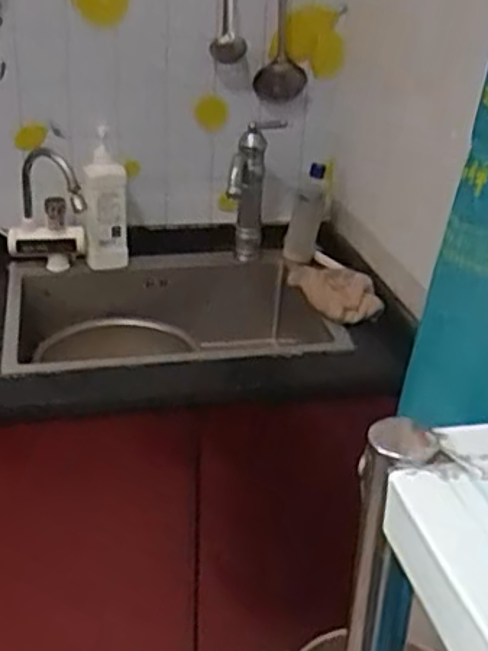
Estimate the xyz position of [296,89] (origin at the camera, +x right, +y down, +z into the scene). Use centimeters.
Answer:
(10.1, -45.8, 156.2)

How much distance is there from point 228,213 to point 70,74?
16.41 inches

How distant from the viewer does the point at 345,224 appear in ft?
5.470

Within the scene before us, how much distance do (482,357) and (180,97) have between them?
33.03 inches

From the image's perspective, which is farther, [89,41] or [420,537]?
[89,41]

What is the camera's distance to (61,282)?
161.9 centimetres

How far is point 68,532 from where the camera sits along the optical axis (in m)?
1.791

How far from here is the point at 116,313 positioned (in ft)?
5.362

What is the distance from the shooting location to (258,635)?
160.2cm

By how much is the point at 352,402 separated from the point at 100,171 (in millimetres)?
640

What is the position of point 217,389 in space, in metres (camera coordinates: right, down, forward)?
(-0.041, 0.097, 1.261)

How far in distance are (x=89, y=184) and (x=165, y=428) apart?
20.26 inches

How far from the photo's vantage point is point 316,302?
61.47 inches

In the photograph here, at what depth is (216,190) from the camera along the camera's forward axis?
1.653m

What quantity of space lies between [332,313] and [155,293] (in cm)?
36.0

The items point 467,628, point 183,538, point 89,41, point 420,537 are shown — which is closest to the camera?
point 467,628

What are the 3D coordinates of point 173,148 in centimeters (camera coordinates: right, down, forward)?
(-14.6, -36.3, 164.9)

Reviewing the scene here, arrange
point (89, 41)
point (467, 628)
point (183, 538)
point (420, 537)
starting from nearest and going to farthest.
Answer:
point (467, 628) < point (420, 537) < point (89, 41) < point (183, 538)

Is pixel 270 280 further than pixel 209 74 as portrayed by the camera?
Yes

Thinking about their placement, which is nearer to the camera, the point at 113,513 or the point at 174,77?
the point at 174,77

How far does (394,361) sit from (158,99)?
71.0 cm

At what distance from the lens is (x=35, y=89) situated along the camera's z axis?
153.3 cm

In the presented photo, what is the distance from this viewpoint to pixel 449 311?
104.3 cm
